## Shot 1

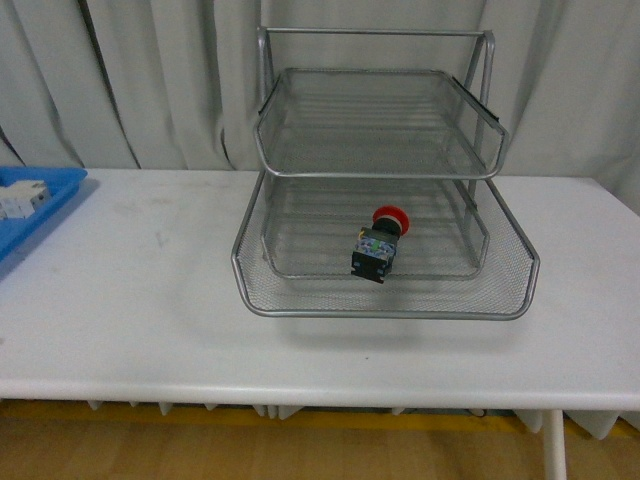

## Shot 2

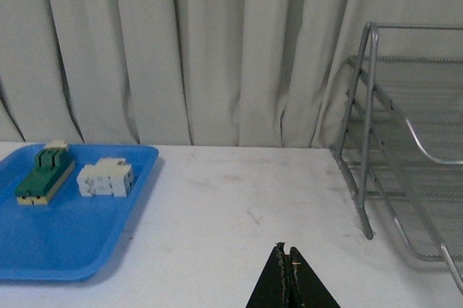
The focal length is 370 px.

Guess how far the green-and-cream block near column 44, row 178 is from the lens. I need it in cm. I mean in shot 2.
roughly 57.4 cm
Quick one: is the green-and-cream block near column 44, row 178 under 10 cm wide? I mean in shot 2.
yes
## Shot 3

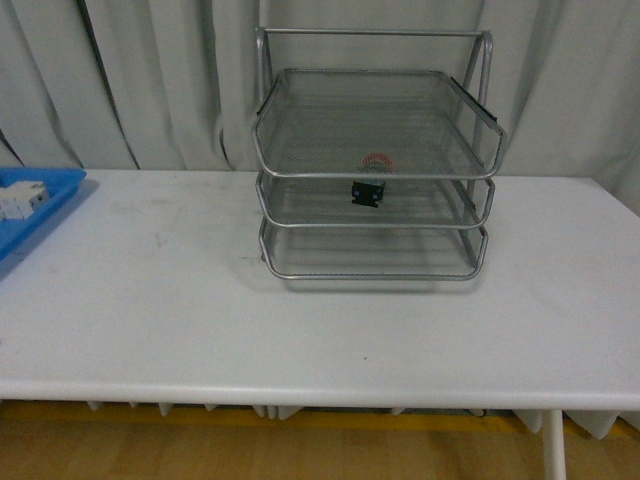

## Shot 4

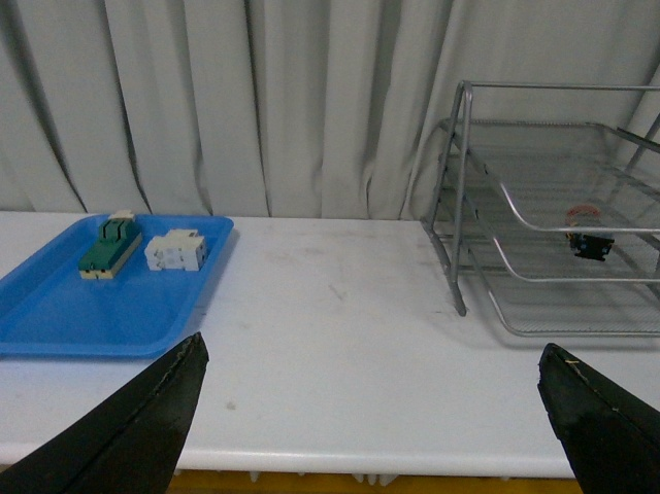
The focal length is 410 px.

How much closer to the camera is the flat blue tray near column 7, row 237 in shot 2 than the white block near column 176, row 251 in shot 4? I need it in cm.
8.9 cm
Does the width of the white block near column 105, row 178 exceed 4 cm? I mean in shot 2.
yes
